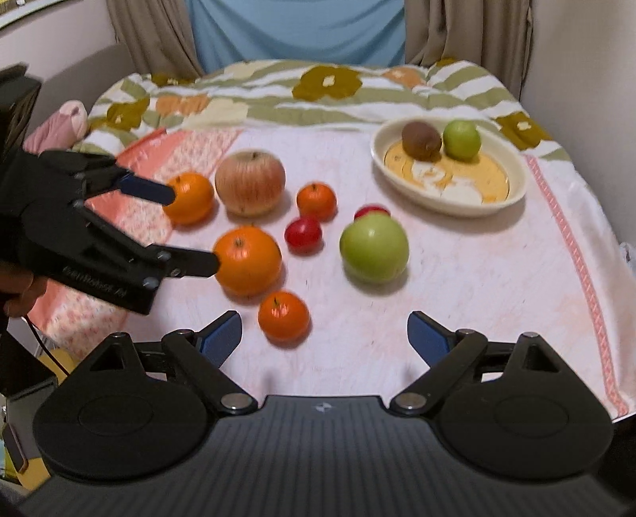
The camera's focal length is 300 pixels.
The estimated width of the green fruit near (374, 245) is 5 cm.
Looking through the camera, the cream plate near (451, 187) is about 31 cm away.
